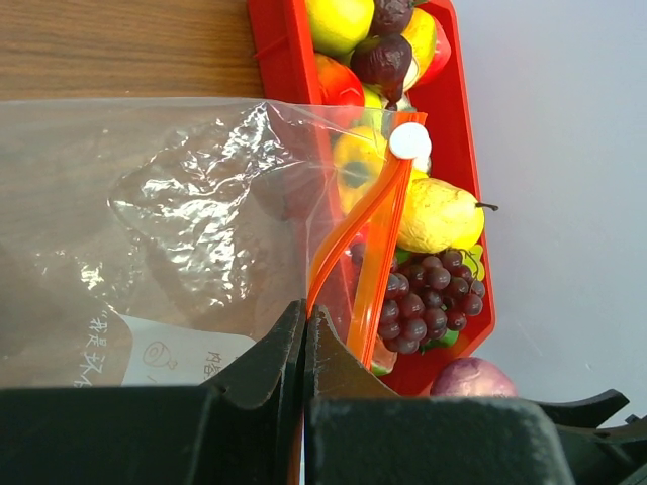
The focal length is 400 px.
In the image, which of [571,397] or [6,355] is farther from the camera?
[571,397]

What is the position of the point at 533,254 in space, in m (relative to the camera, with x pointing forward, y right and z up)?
(0.579, 0.301, -0.012)

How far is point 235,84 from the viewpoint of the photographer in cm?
34.7

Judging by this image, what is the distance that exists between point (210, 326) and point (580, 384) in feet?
1.829

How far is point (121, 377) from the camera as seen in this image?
10.64 inches

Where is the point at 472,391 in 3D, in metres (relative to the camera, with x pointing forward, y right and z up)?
(0.307, 0.112, -0.114)

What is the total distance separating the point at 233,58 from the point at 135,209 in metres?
0.163

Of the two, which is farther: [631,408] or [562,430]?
[631,408]

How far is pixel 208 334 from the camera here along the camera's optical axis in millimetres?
321

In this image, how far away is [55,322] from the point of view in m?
0.245

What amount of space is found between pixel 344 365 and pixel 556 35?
57.4 cm

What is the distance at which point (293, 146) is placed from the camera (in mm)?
338

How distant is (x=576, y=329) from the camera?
0.567 m

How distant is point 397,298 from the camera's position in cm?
33.2

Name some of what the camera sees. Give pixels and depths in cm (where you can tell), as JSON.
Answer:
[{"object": "zipper", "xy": [373, 252], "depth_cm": 15.6}, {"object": "white slider", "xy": [410, 139]}, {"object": "zip-top bag", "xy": [191, 201], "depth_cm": 31.3}]

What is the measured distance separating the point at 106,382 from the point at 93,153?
0.511 feet

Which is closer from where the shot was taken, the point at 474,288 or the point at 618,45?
the point at 474,288

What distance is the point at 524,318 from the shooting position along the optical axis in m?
0.612
